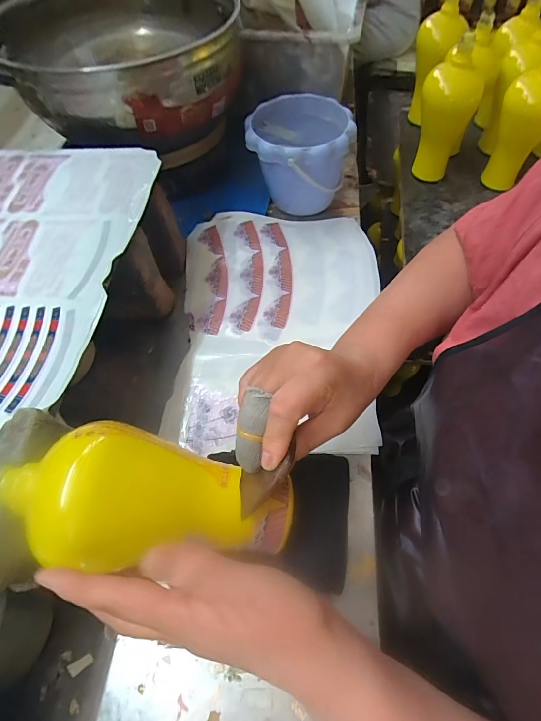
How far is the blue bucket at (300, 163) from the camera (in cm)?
55.6
